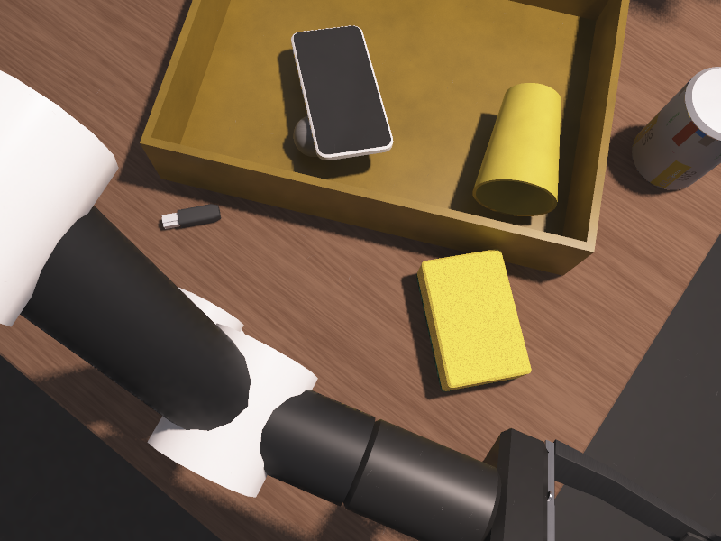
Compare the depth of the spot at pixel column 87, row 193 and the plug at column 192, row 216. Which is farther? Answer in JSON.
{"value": "plug at column 192, row 216"}
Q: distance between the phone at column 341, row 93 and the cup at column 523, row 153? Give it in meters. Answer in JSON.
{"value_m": 0.18}
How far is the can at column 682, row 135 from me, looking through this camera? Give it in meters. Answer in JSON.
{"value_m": 0.57}
